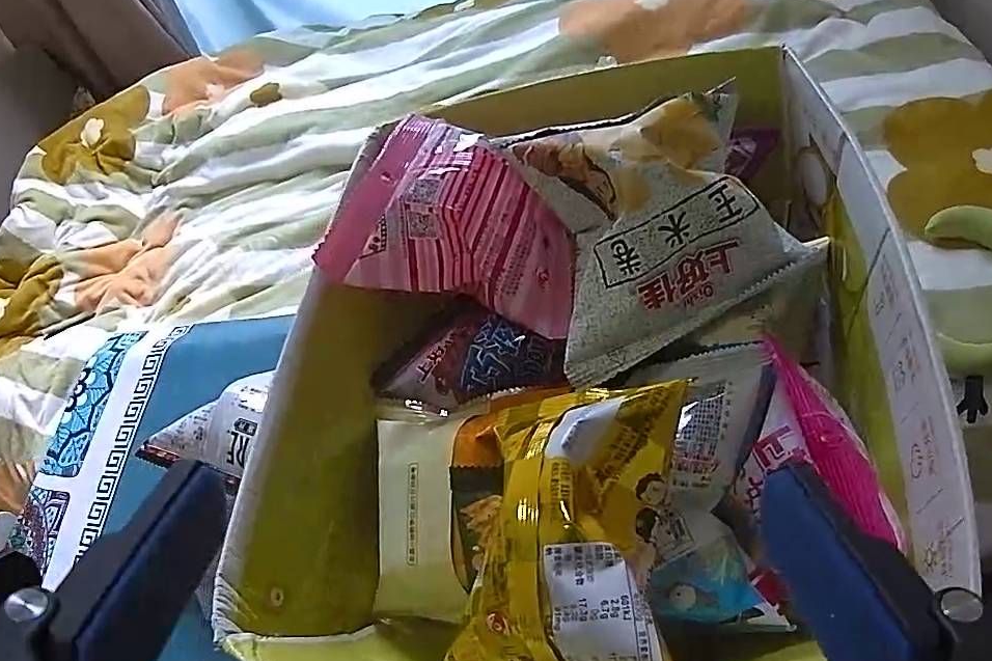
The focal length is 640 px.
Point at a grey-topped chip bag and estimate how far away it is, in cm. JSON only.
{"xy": [673, 242], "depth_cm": 23.6}
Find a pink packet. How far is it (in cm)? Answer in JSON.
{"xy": [437, 214], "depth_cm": 28.3}
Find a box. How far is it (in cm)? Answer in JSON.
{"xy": [299, 566], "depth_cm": 24.8}
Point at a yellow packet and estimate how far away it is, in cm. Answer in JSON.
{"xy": [558, 603], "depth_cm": 16.3}
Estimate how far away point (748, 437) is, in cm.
22.1
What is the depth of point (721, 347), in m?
0.243
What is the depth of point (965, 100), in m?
0.599
